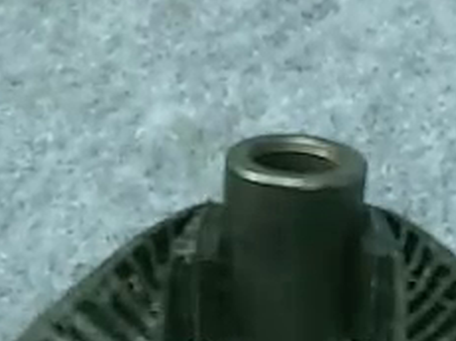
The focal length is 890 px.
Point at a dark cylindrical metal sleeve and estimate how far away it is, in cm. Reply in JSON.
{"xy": [294, 187], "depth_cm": 10.9}
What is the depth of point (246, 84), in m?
0.176
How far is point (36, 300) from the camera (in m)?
0.177
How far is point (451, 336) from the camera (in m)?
0.099
